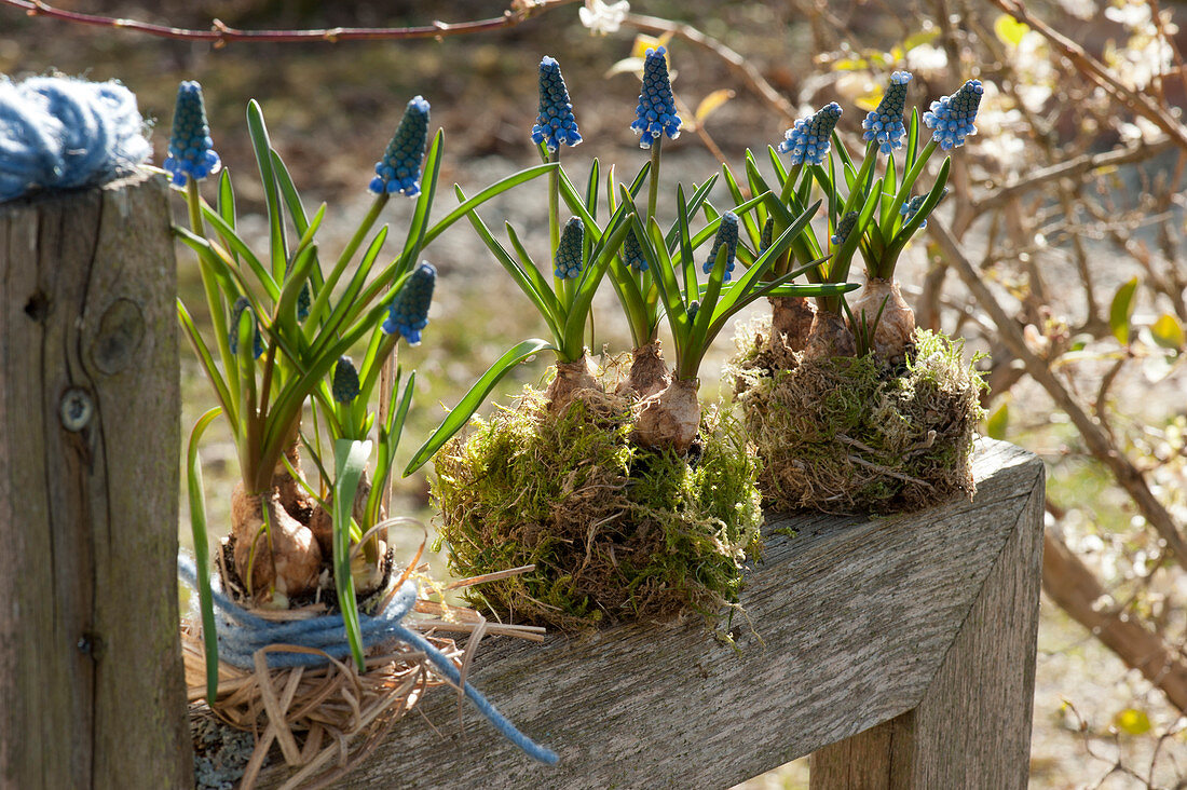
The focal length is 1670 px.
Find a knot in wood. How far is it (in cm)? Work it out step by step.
Location: (118, 337)
Opposite edges: (105, 372), (131, 299)
Size in the image = √((131 - 105)² + (372 - 299)²) = 77 px
Physical size ≈ 2.5 cm
Depth = focal length · physical size / size in the image = 1670 · 2.5 / 77 = 54.2 cm
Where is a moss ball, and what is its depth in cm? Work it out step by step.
Location: (597, 514)
Opposite edges: (434, 494), (756, 530)
Size in the image = √((756 - 434)² + (530 - 494)²) = 324 px
Physical size ≈ 13.1 cm
Depth = focal length · physical size / size in the image = 1670 · 13.1 / 324 = 67.5 cm
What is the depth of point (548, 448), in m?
0.671
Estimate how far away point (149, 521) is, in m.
0.569
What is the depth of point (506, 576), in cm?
66.4
